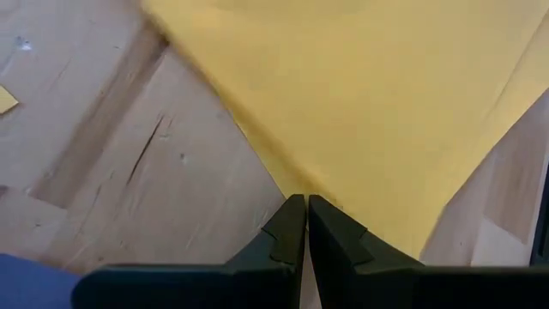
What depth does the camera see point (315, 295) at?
about 10.2cm
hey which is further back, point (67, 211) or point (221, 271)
point (67, 211)
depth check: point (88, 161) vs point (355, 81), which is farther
point (355, 81)
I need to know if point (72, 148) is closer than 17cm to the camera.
yes
